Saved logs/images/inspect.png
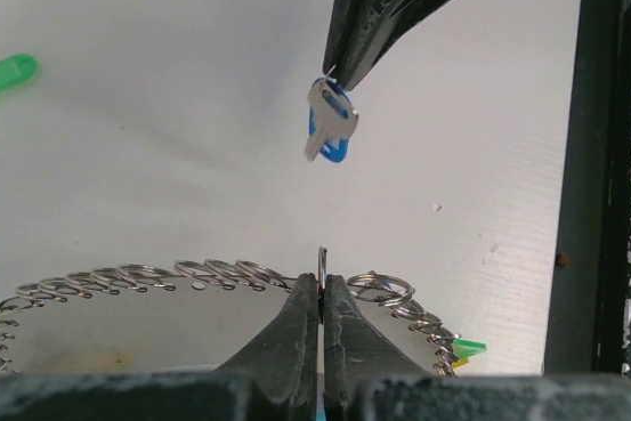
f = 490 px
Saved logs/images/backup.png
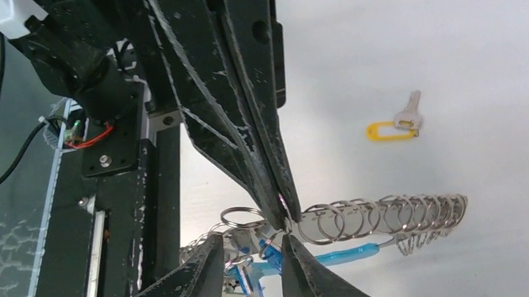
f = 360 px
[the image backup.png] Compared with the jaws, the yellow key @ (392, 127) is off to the right.
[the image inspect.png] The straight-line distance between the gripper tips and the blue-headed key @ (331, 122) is 7.6 cm.
